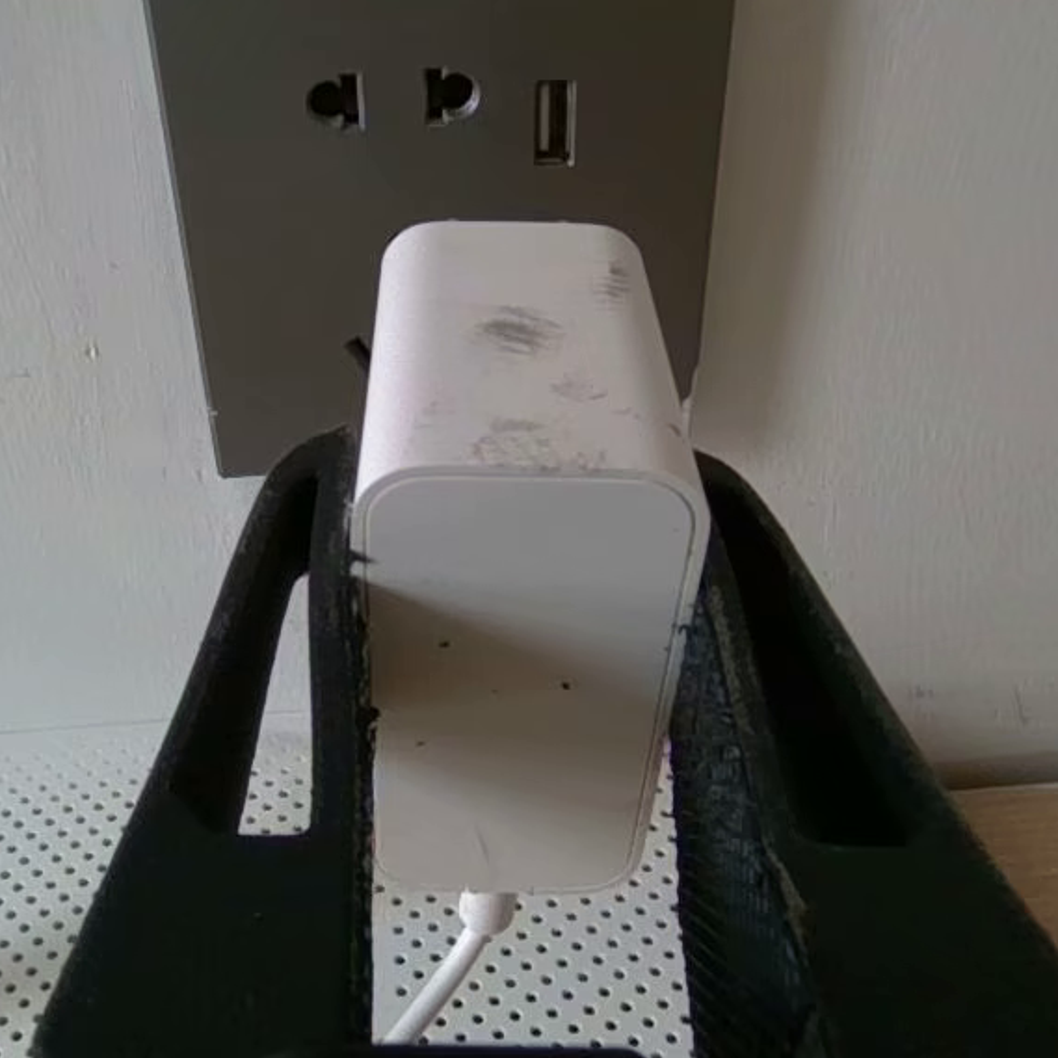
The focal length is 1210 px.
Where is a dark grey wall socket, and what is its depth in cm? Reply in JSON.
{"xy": [421, 77], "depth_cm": 17.0}
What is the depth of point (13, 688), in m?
0.251
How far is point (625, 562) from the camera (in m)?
0.103
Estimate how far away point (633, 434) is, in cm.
10.2
